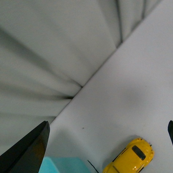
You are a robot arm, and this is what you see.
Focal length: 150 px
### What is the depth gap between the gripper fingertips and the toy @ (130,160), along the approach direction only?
7.6cm

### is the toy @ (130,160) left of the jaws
no

